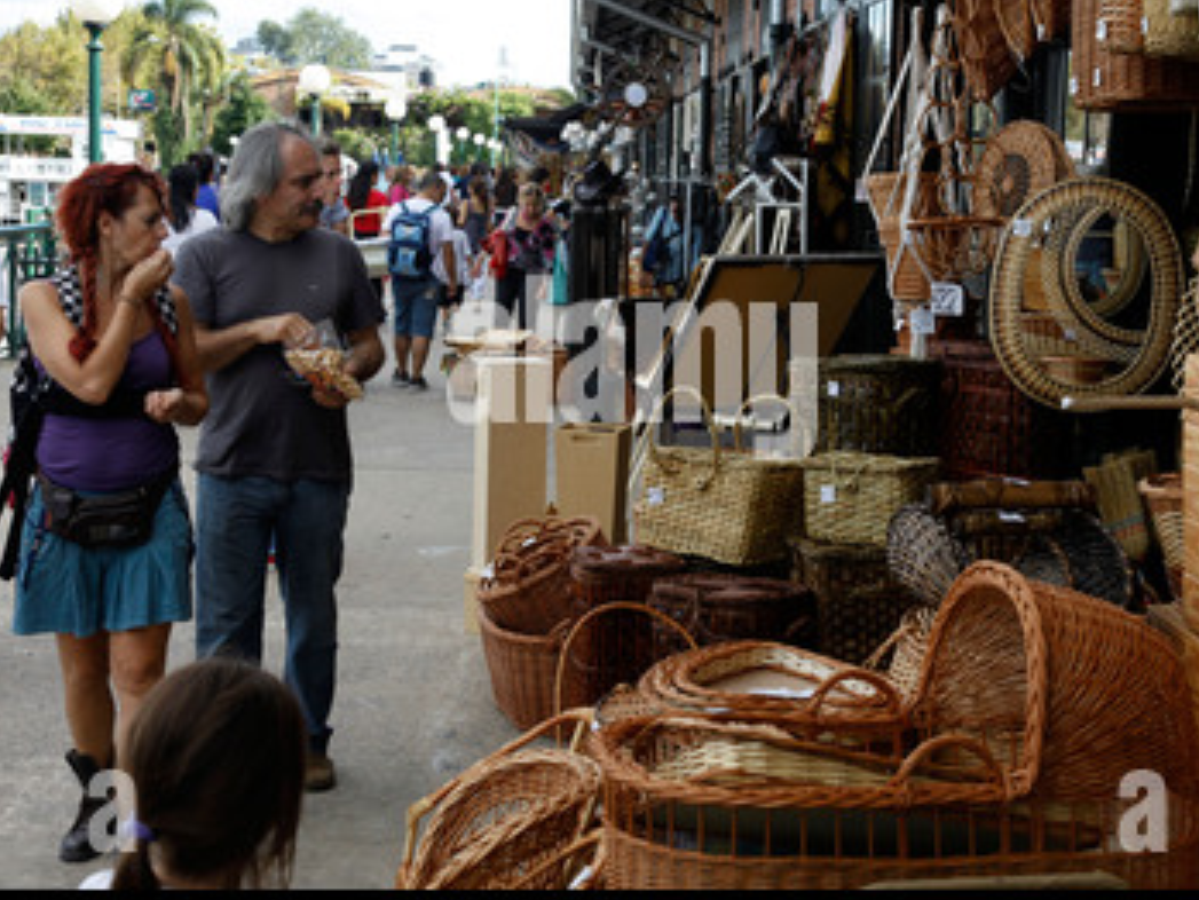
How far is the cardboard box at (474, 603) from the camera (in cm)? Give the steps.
Edges: (478, 568), (473, 632)
Actual span ~ 25.8 cm
Apparent span = sqrt((478 - 473)**2 + (632 - 568)**2) = 64 px
Focal length ~ 1810 px
Depth = focal length * actual span / apparent span = 1810 * 25.8 / 64 = 729.7 cm
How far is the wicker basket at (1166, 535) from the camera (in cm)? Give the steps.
Edges: (1153, 474), (1178, 598)
Actual span ~ 34.2 cm
Apparent span = sqrt((1178 - 1153)**2 + (598 - 474)**2) = 126 px
Depth = focal length * actual span / apparent span = 1810 * 34.2 / 126 = 491.3 cm
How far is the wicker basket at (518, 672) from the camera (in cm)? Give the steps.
Edges: (482, 614), (525, 730)
Actual span ~ 40.6 cm
Apparent span = sqrt((525 - 482)**2 + (730 - 614)**2) = 124 px
Depth = focal length * actual span / apparent span = 1810 * 40.6 / 124 = 592.6 cm
